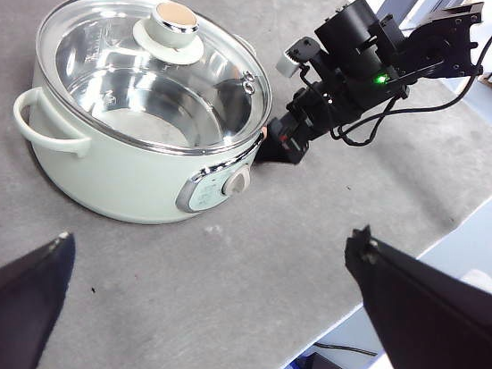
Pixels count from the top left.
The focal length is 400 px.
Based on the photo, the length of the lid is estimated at 237 mm.
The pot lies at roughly 358 mm from the camera.
